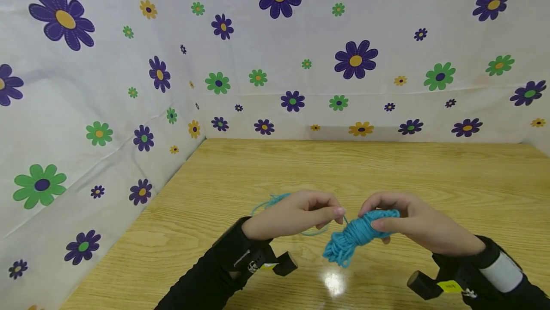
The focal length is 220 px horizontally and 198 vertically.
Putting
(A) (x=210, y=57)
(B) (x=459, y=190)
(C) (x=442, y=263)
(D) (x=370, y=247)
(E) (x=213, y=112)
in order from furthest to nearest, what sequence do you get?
(E) (x=213, y=112)
(A) (x=210, y=57)
(B) (x=459, y=190)
(D) (x=370, y=247)
(C) (x=442, y=263)

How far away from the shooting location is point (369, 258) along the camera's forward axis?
0.40 metres

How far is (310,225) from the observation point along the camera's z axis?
0.27 metres

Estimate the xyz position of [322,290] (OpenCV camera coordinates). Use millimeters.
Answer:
(62, 245, 358)

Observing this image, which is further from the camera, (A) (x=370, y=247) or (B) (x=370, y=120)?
(B) (x=370, y=120)

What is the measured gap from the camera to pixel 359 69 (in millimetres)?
544

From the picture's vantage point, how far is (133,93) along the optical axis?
50.3 cm

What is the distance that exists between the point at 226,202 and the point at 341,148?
0.38m

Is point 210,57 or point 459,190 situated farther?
point 210,57

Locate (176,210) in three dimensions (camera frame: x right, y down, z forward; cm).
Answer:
(-26.1, 14.9, 53.0)

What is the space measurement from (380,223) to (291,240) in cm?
22.7

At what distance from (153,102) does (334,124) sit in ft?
1.64

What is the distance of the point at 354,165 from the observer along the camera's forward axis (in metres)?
0.61

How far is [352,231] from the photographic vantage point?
271 mm

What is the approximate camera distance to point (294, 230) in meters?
0.27

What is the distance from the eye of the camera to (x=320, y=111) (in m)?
0.64

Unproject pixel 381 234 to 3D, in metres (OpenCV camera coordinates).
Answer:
(0.119, 0.108, 0.268)

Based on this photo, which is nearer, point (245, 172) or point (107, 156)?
point (107, 156)

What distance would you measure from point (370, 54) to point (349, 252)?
19.18 inches

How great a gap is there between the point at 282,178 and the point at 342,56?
36.8 cm

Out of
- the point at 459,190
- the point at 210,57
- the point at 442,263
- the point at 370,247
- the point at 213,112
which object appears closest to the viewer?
the point at 442,263

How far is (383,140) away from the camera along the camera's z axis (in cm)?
68.0

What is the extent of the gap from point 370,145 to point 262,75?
39.6cm
